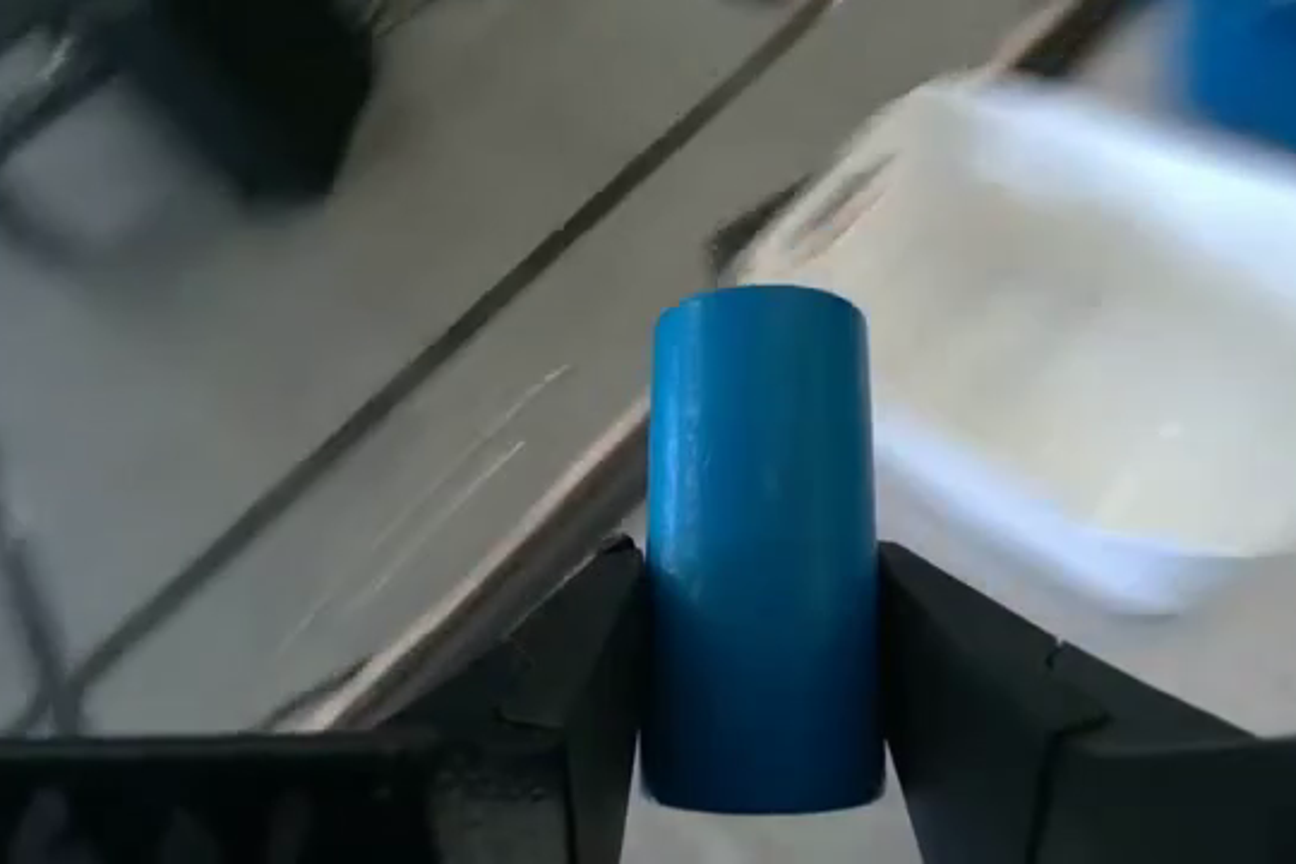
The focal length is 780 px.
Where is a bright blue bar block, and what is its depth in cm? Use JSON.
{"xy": [757, 529], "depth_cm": 9.1}
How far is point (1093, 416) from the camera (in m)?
0.31
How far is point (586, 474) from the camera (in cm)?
36.1
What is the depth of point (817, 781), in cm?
8.5
